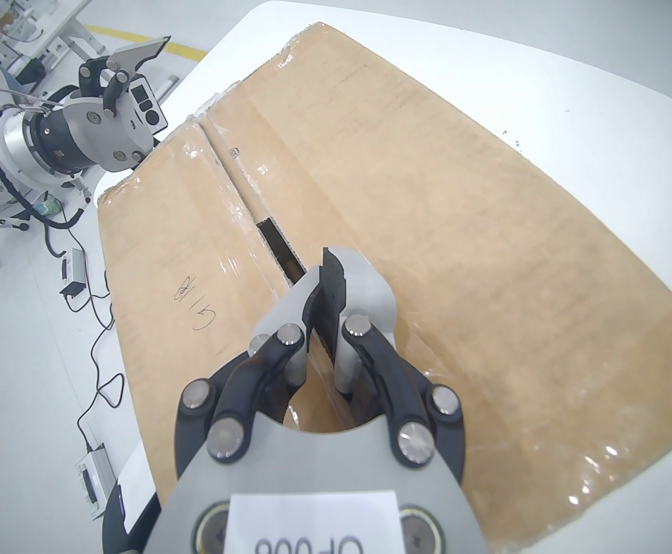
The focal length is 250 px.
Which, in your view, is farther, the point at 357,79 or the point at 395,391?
the point at 357,79

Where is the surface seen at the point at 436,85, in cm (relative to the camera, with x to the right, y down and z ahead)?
(15.4, -25.2, 32.2)

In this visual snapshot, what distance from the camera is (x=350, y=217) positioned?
0.420ft

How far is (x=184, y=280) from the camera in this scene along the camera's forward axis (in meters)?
0.142

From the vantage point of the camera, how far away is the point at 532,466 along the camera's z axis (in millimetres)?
83

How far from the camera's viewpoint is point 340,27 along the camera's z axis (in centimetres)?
41.6

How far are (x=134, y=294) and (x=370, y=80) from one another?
0.635 ft

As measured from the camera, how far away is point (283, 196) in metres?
0.142

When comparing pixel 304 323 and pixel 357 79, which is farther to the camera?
pixel 357 79

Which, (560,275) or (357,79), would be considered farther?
(357,79)

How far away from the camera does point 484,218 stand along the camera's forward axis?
0.357 ft

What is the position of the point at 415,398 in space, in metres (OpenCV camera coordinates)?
(0.024, 0.034, 0.065)

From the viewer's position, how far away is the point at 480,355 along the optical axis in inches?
3.82

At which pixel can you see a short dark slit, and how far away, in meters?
[280, 246], 0.134 meters

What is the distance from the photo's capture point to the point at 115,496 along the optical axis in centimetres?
60.1

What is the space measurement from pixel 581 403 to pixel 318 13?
2.161 ft

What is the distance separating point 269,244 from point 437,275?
85mm
